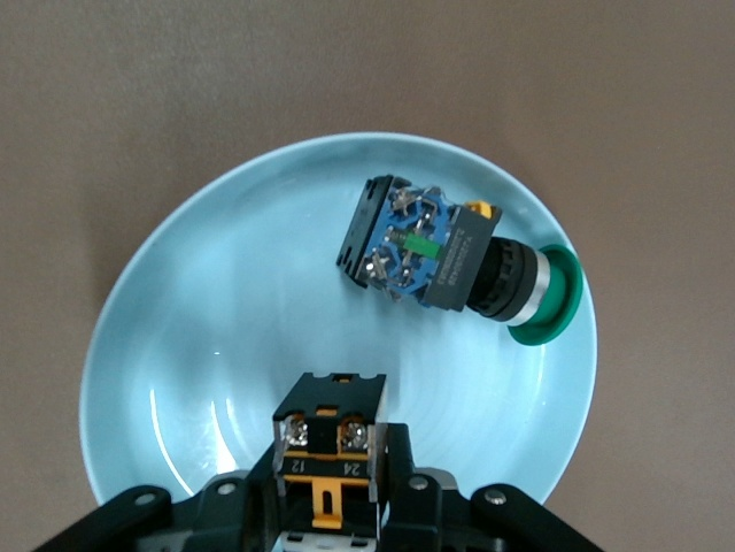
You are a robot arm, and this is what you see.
Question: What's the z-distance of the blue plate located at x=218, y=334 from the camera in centimetres? Leave out the unit.
Answer: 15.4

Question: between the spot at x=489, y=54 and the spot at x=75, y=186 which is further from camera
Answer: spot at x=489, y=54

Question: how much further back is the spot at x=404, y=350 compared to the orange switch located at x=331, y=445
Answer in centimetres. Leave out the unit.
Answer: 4.8

Question: Please tell me the depth of the spot at x=425, y=289 as seen from the camera. Answer in centimetres. Leave out the unit.
Answer: 14.0

Question: Report the depth value at the spot at x=516, y=131. Answer in centimetres. Leave out the unit.
Answer: 17.0

Question: Estimate the distance that separates the orange switch located at x=331, y=445 and the blue plate located at x=218, y=334. Answer in centimetres. Leave out the unit.
Answer: 5.7

Question: distance the spot at x=224, y=93 and the spot at x=425, y=289
Answer in centimetres. Leave out the unit.
Answer: 8.9

Question: Work out how far the spot at x=404, y=350 is from the spot at x=489, y=54. Answer in centimetres. Leave out the unit.
Answer: 11.4

